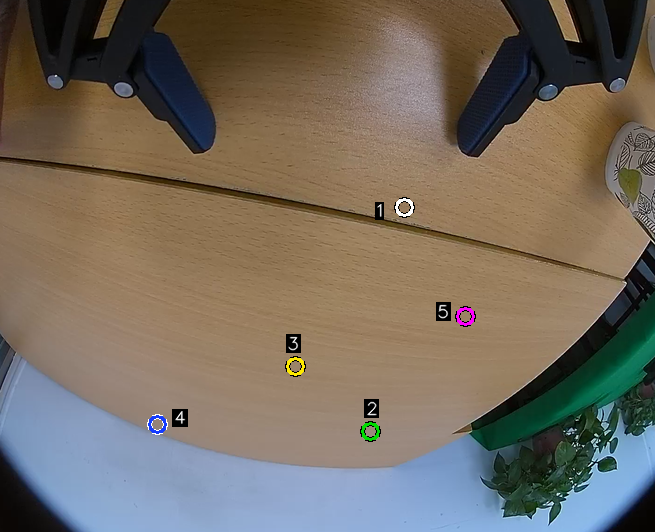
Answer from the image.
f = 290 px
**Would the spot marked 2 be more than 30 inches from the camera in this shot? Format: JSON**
{"value": false}

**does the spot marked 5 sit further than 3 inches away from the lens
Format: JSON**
{"value": true}

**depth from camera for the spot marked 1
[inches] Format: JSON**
{"value_in": 5.1}

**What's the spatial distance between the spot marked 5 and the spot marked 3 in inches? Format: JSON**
{"value_in": 5.4}

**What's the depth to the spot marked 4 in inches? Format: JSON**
{"value_in": 19.6}

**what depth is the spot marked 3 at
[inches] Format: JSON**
{"value_in": 8.9}

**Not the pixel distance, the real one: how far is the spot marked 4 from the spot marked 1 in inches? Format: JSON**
{"value_in": 27.0}

